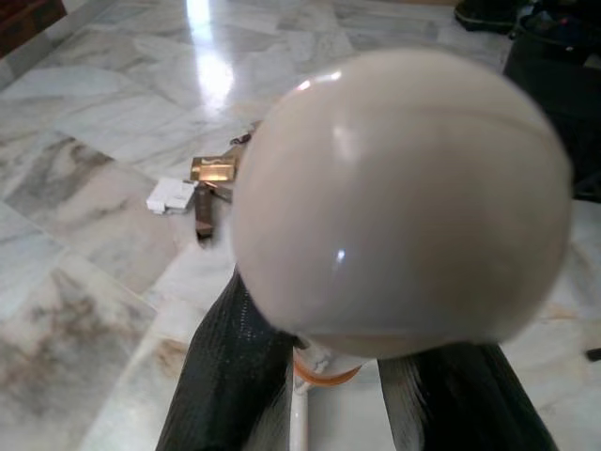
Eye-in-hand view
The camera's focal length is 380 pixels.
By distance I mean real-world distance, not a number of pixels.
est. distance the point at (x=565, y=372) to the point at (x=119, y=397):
37 inches.
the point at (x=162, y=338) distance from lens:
33 inches.
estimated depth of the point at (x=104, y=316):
34 inches.
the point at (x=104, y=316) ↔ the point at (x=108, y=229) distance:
10 inches.
